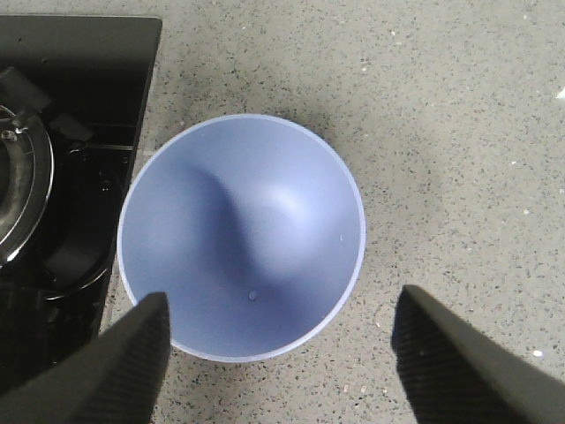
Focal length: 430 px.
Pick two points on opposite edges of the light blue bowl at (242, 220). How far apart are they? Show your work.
True size ≈ 14.8 cm
Opposite edges: (160, 148), (325, 324)
Size in the image = √((325 − 160)² + (324 − 148)²) = 241 px
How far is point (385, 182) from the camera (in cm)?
33.1
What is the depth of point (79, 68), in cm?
38.5
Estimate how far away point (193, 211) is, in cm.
30.4
